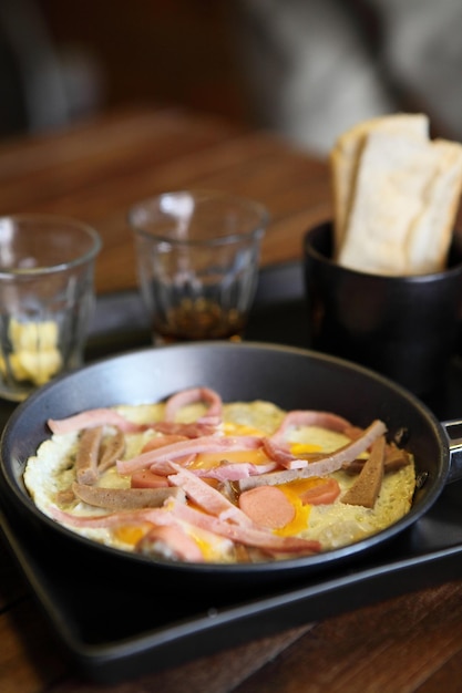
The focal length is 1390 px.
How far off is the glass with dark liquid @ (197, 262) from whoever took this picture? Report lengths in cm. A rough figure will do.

It's 75cm away.

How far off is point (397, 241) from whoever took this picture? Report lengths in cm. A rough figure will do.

It's 72cm away.

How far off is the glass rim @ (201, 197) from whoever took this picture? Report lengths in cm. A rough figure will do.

It's 79cm away.

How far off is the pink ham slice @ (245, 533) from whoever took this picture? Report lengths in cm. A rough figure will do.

It's 55cm away.

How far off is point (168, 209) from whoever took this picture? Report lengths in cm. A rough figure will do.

It's 78cm away.

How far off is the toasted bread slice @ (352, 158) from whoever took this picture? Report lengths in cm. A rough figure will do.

It's 73cm away.

